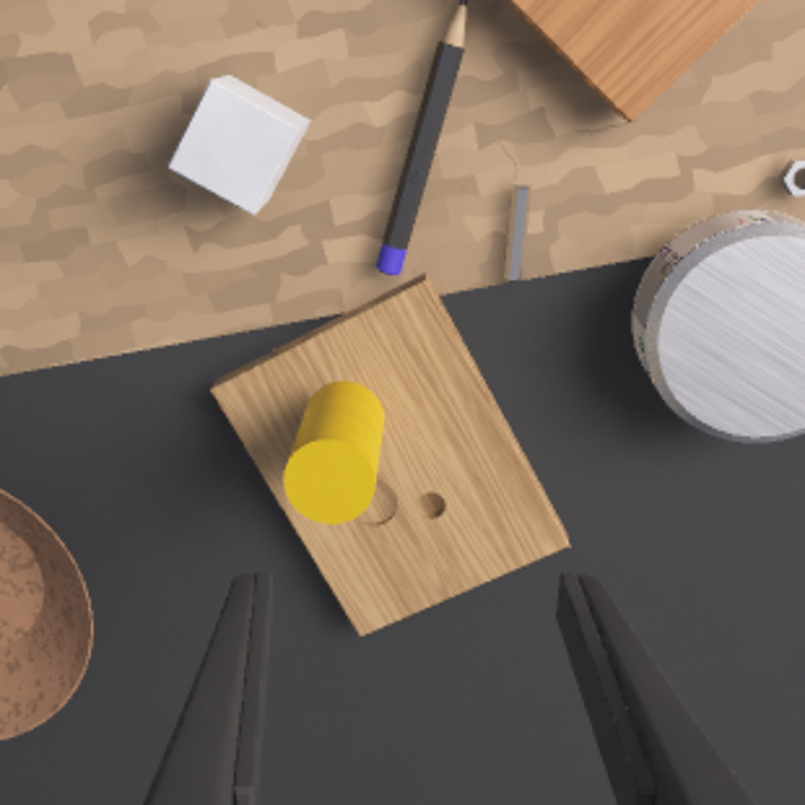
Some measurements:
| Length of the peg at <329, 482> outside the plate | 0.062 m |
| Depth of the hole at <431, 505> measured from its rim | 0.006 m |
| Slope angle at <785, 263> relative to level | 0 degrees |
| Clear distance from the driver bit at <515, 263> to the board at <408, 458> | 0.027 m |
